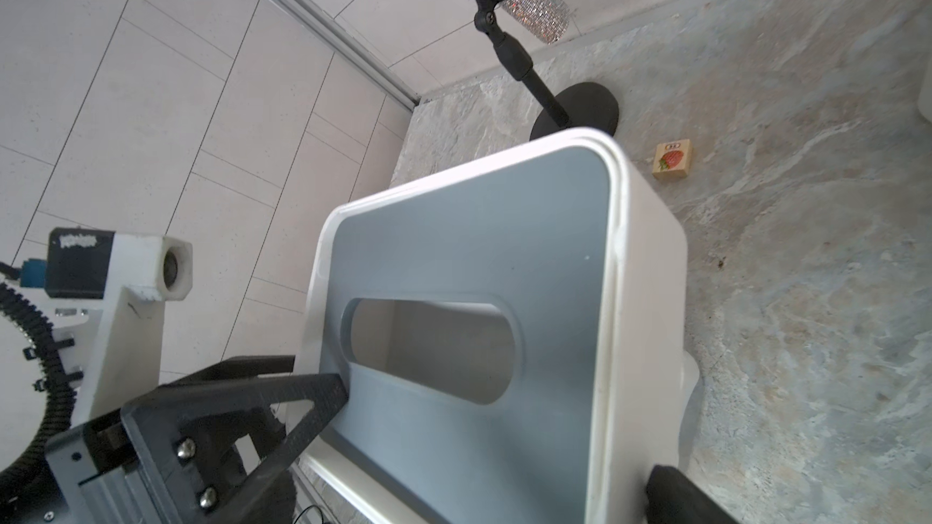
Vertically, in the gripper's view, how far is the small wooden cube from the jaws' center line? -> up by 2.0 centimetres
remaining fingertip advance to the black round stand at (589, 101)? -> about 41.9 centimetres
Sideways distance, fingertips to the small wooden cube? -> right by 19.3 centimetres
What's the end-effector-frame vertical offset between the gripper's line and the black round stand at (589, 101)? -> up by 6.7 centimetres
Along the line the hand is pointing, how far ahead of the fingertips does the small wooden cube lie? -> about 29.8 centimetres
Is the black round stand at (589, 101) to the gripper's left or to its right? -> right
